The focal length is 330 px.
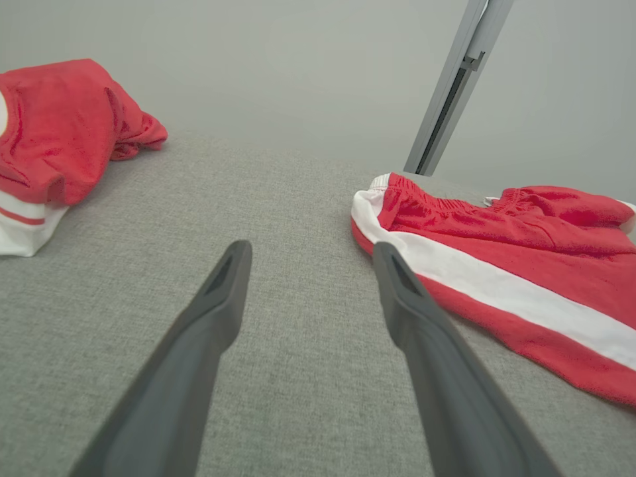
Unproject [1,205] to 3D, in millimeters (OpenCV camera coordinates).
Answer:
(-181, -19, 179)

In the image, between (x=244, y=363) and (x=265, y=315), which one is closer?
(x=244, y=363)

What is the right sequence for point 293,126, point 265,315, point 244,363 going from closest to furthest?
point 244,363 < point 265,315 < point 293,126

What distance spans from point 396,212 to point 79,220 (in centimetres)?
23.0

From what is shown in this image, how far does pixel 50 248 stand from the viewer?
0.199 m

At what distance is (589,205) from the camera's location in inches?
11.45

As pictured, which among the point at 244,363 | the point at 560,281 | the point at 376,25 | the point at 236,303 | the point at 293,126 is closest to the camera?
the point at 236,303

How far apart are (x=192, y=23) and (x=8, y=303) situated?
58.9 centimetres

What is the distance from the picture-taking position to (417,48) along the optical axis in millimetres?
574

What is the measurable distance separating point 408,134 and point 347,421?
62.5 cm

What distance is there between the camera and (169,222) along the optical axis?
0.234 meters

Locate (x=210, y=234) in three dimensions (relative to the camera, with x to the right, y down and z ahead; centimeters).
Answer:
(-7.7, -0.3, 23.3)

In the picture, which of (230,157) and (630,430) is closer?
(630,430)

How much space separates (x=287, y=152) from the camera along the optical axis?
377 mm

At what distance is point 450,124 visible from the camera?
658mm

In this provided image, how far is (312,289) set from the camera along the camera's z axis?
0.684ft

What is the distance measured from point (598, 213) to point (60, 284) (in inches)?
16.86

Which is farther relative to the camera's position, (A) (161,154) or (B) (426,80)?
(B) (426,80)

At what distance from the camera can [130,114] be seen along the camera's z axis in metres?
0.281

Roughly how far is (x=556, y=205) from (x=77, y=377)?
0.369 metres

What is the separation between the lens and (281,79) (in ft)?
2.027

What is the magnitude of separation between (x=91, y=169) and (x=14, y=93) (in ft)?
0.334

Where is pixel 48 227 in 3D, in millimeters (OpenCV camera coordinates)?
(-171, -7, 203)
